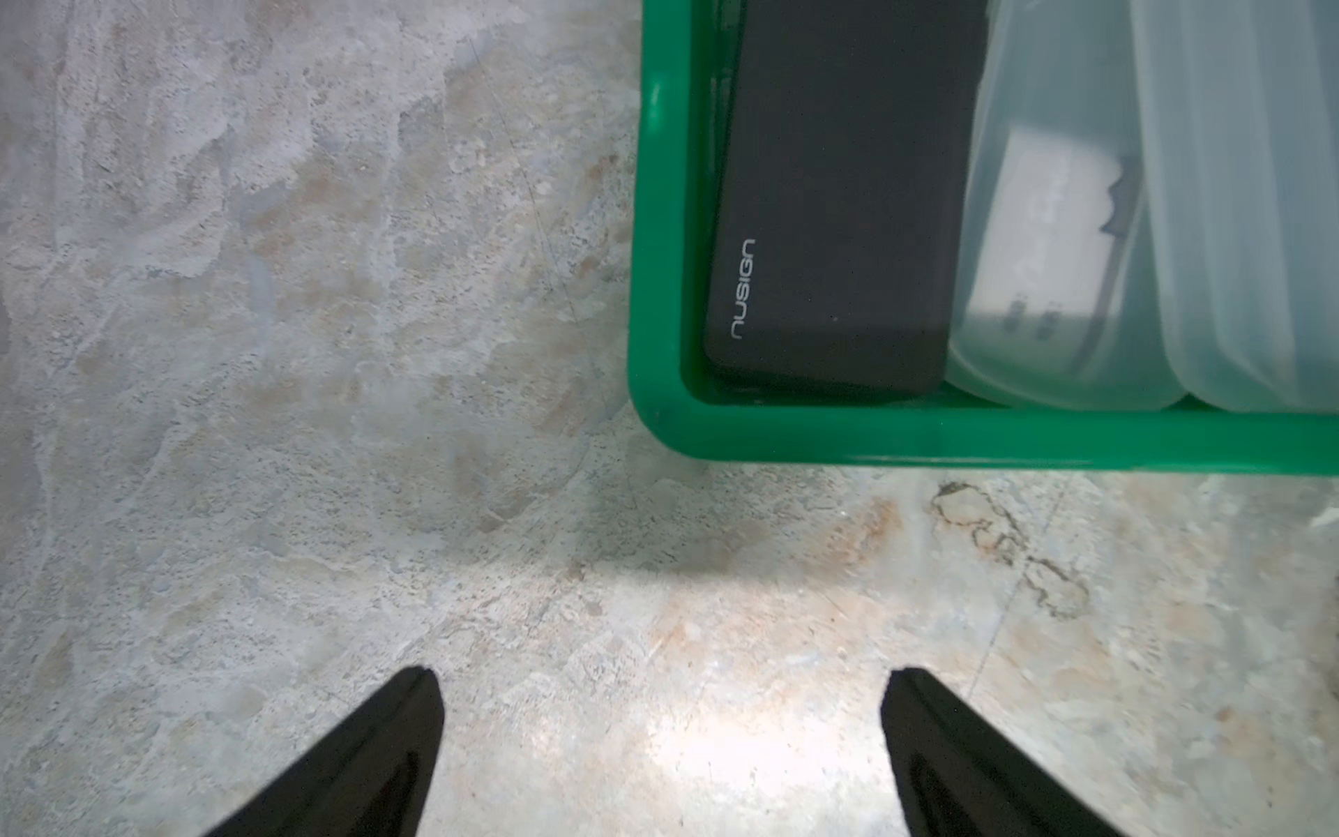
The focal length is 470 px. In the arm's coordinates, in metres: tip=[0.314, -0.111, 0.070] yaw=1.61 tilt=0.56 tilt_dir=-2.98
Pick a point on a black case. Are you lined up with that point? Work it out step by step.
Black case: pixel (844, 184)
Going straight down, the gripper lands at: (677, 597)
Error right in the image: about 0.052 m
Error up in the image: about 0.120 m
Image right, in the arm's axes = (cos(yaw), sin(yaw)) = (cos(1.61), sin(1.61)) = (-0.039, 0.999)
Image up, in the arm's axes = (-sin(yaw), cos(yaw)) = (-0.999, -0.039)
Move = error right * image right + error up * image up = 0.052 * (-0.039, 0.999) + 0.120 * (-0.999, -0.039) = (-0.122, 0.047) m
Goal = tip + move = (0.314, -0.111) + (-0.122, 0.047) = (0.192, -0.064) m
Distance to move = sqrt((-0.122)^2 + 0.047^2) = 0.131 m
Lined up (within 0.02 m)? 0.131 >= 0.02, so no
